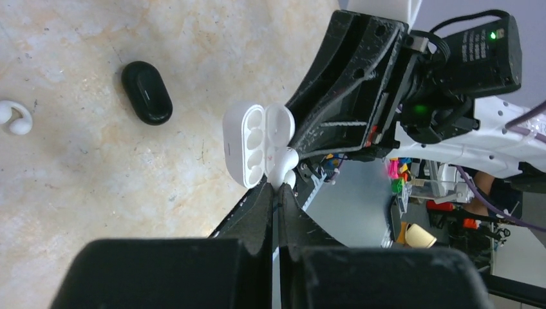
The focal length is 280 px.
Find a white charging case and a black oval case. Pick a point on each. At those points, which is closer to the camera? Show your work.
White charging case: at (258, 127), depth: about 19.0 cm
Black oval case: at (145, 87), depth: about 27.8 cm
Depths: 19.0 < 27.8
Closer to the camera: white charging case
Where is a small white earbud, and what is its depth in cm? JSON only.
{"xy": [21, 125], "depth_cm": 21.9}
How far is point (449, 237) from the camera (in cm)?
539.2
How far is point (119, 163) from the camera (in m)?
0.284
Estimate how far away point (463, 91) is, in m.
0.245
